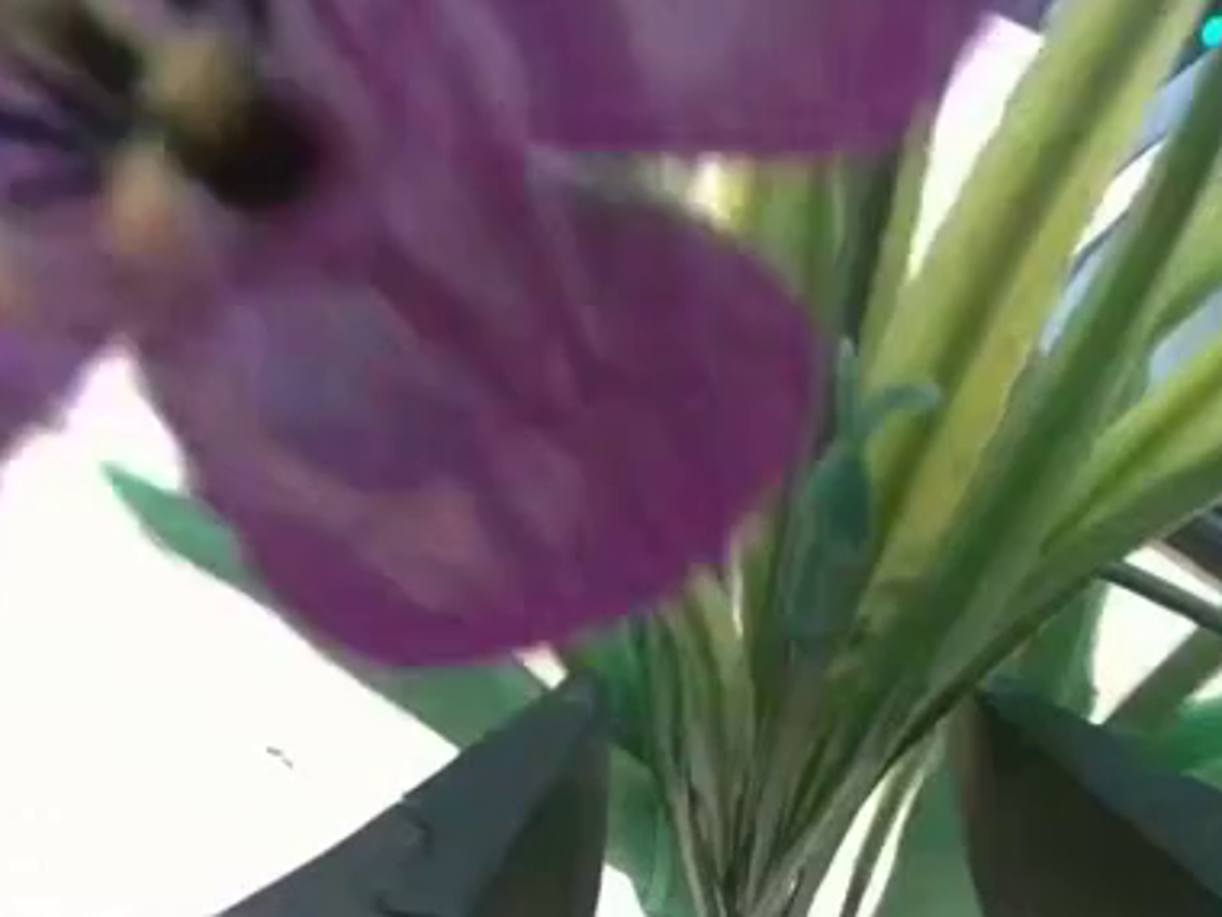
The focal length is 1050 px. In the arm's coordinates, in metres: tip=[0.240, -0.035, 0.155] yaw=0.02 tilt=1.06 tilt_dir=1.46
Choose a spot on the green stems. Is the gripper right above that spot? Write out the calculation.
Green stems: at (760, 764)
Where the gripper would land: (782, 705)
Offset right in the picture ≈ -0.003 m
Offset up in the picture ≈ -0.007 m
Picture right, in the arm's axes = (cos(yaw), sin(yaw)) = (cos(0.02), sin(0.02)) = (1.000, 0.020)
Picture up, in the arm's axes = (-sin(yaw), cos(yaw)) = (-0.020, 1.000)
Move = offset right × picture right + offset up × picture up = -0.003 × (1.000, 0.020) + (-0.007) × (-0.020, 1.000) = (-0.003, -0.007) m
Goal = tip + move = (0.240, -0.035) + (-0.003, -0.007) = (0.237, -0.042) m
Distance to move = √((-0.003)² + (-0.007)²) = 0.008 m
Lined up (within 0.02 m)? 0.008 < 0.02, so yes
